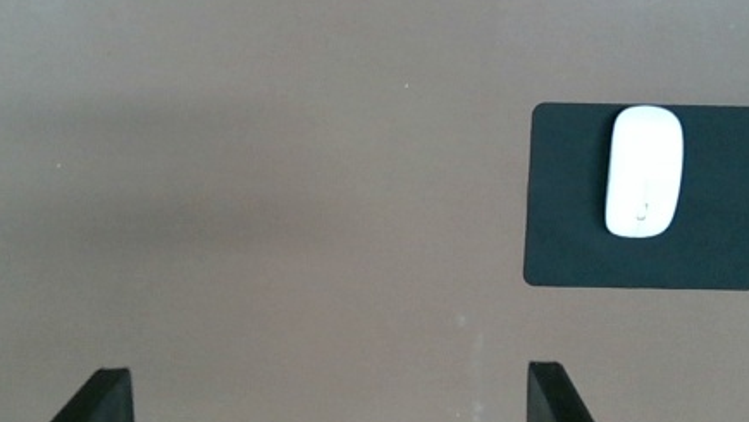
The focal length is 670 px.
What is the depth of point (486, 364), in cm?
60.0
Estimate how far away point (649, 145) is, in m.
0.550
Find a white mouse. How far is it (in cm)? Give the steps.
Location: (648, 135)
Edge pixels: (639, 236), (651, 106)
Size in the image = √((651 − 639)² + (236 − 106)²) = 131 px
Physical size ≈ 11.1 cm
Depth = focal length × physical size ÷ size in the image = 670 × 11.1 ÷ 131 = 56.8 cm
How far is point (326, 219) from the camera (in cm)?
58.1
